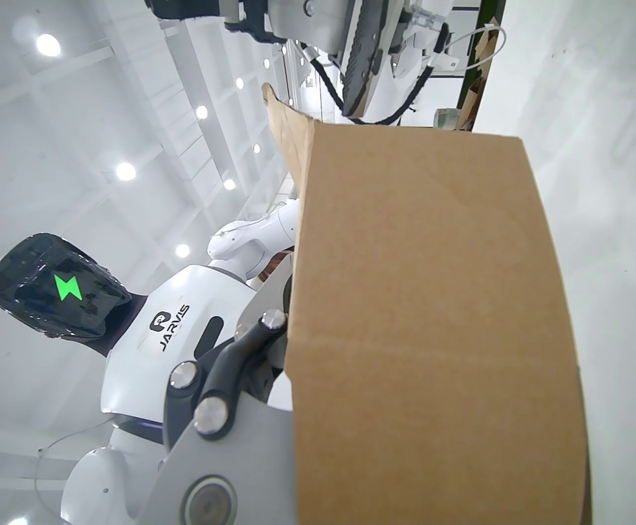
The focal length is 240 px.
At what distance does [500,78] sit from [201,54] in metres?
4.902

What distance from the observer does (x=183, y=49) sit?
349.1cm

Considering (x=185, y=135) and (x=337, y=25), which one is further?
(x=185, y=135)

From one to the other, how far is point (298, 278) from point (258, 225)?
50.6cm

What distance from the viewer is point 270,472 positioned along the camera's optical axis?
48 mm

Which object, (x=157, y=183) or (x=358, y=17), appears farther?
(x=157, y=183)

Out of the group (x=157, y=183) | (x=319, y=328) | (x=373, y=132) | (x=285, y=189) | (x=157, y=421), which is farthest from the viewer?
(x=285, y=189)

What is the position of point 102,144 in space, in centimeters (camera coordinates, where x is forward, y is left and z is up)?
(297.4, 293.1, 146.5)

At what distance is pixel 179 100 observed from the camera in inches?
143.52

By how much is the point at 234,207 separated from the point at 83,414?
4089 millimetres

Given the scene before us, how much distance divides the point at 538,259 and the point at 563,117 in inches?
12.53

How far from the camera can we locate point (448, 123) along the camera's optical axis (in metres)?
0.778

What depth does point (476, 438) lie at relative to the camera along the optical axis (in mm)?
46

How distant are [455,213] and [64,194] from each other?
13.819ft

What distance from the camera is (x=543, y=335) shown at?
5.2cm

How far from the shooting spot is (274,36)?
0.494ft

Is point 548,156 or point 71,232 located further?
point 71,232

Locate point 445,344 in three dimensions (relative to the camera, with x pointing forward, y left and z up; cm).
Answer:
(5.4, -2.9, -2.1)

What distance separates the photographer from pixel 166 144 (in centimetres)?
370.2

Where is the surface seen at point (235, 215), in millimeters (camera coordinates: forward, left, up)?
(5088, 1790, 802)

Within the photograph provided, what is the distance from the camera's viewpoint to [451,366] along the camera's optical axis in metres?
0.051

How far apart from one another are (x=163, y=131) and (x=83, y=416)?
4233 millimetres

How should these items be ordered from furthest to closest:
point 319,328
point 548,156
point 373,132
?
point 548,156, point 373,132, point 319,328
